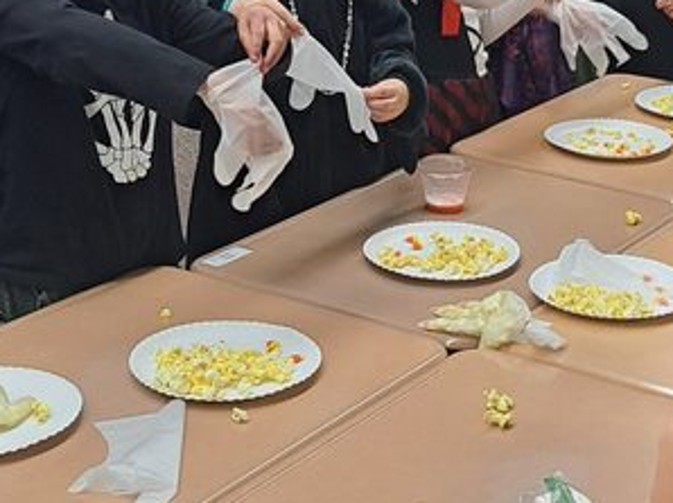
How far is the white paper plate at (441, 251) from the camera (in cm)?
221.5
